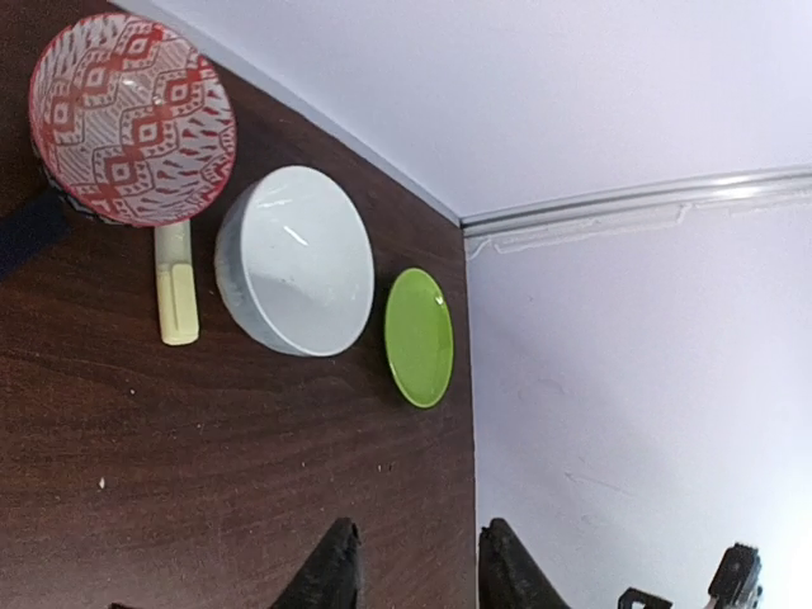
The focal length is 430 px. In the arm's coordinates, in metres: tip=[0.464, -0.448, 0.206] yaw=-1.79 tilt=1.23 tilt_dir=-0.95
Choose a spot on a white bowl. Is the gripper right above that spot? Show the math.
White bowl: at (294, 269)
Where the gripper would land: (111, 473)
Error right in the picture ≈ 0.102 m
Error up in the picture ≈ 0.153 m
Picture right, in the arm's axes = (cos(yaw), sin(yaw)) = (cos(-1.79), sin(-1.79)) = (-0.217, -0.976)
Picture up, in the arm's axes = (-sin(yaw), cos(yaw)) = (0.976, -0.217)
Move = error right × picture right + error up × picture up = 0.102 × (-0.217, -0.976) + 0.153 × (0.976, -0.217) = (0.127, -0.133) m
Target = tip + move = (0.464, -0.448) + (0.127, -0.133) = (0.591, -0.581) m
Length of the move = √(0.127² + (-0.133)²) = 0.184 m
Lined up (within 0.02 m)? 0.184 ≥ 0.02, so no
